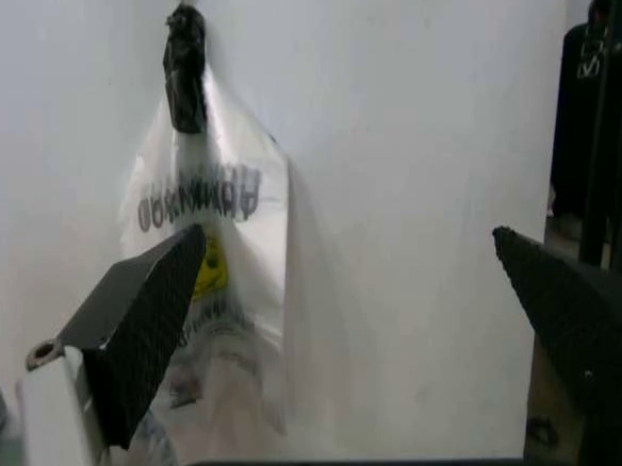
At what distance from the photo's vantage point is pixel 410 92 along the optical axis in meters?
0.486

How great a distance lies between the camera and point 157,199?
480 mm

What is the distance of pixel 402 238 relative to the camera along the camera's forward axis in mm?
526

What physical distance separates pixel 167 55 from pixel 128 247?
212 millimetres

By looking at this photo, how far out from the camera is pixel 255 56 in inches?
18.99

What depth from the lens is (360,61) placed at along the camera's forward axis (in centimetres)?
48.0

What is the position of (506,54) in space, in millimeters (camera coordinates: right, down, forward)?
(270, -185, 474)

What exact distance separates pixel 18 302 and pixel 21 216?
11.3cm

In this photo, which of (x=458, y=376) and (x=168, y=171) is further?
(x=458, y=376)

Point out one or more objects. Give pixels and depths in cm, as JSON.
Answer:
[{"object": "hanging bags", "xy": [214, 280], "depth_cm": 53.7}]

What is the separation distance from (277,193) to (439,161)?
23.7 cm

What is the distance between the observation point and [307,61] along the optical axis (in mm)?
482

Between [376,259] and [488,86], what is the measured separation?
0.242 metres

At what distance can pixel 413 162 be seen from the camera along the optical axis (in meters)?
0.504

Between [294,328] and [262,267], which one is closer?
[262,267]

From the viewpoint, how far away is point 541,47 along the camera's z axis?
0.473 m

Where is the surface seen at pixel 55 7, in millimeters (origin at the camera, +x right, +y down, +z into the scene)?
(-355, -235, 478)
